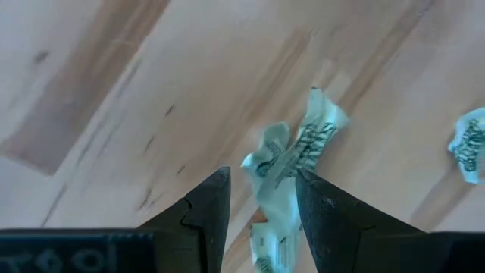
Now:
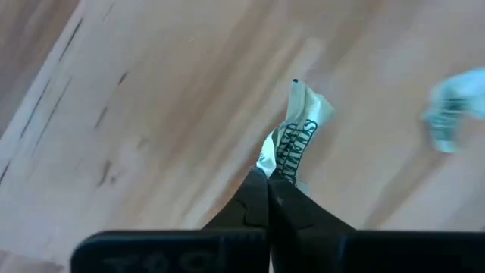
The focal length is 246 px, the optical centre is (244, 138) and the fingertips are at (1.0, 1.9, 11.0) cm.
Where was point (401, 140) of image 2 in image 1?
[426, 170]
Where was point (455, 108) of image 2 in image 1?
[477, 140]
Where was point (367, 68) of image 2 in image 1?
[391, 100]
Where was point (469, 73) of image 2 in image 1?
out of view
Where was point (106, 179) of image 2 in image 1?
[147, 202]
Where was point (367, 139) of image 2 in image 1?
[392, 168]
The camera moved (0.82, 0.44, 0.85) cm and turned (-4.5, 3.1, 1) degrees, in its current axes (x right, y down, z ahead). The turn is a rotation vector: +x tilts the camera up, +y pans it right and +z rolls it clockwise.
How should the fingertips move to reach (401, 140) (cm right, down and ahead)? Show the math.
Same point in image 1: (426, 170)
Lens distortion: small
Without the rotation = (426, 170) rotated by (4.5, -3.1, -1) degrees = (405, 147)
Shift in y = 147 - 140 = 7 px, too small to triangulate
Depth ~ 14.7 cm
Right of the camera = (x - centre x) * depth / focal length = (401 - 244) * 14.7 / 246 = 9.4 cm
Down from the camera = (y - centre y) * depth / focal length = (140 - 138) * 14.7 / 246 = 0.1 cm
Offset = (right, down, depth) - fingertips = (9.4, 0.1, 14.7) - (1.0, 1.9, 11.0) = (8.4, -1.8, 3.7) cm
Would closing now pinch that exact spot? no
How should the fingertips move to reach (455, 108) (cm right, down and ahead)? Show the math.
Same point in image 1: (477, 140)
Lens distortion: small
Without the rotation = (477, 140) rotated by (4.5, -3.1, -1) degrees = (453, 117)
Shift in y = 117 - 108 = 9 px, too small to triangulate
Depth ~ 14.0 cm
Right of the camera ~ 12.2 cm
Down from the camera ~ -1.7 cm
Offset = (right, down, depth) - fingertips = (12.2, -1.7, 14.0) - (1.0, 1.9, 11.0) = (11.2, -3.6, 3.0) cm
Would closing now pinch that exact spot? no
